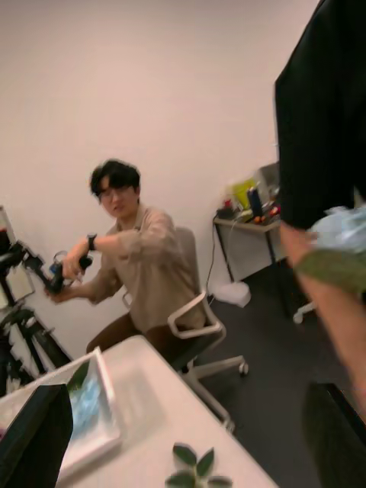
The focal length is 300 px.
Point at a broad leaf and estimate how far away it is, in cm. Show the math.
Location: (184, 453)
Opposite edges: (181, 459), (190, 447)
Apparent span = sqrt((190 - 181)^2 + (459 - 447)^2) = 15 px
True span: about 2.9 cm
Depth = focal length * true span / apparent span = 300 * 2.9 / 15 = 58.0 cm
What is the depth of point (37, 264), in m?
1.222
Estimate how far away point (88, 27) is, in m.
2.068
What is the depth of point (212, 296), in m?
2.767
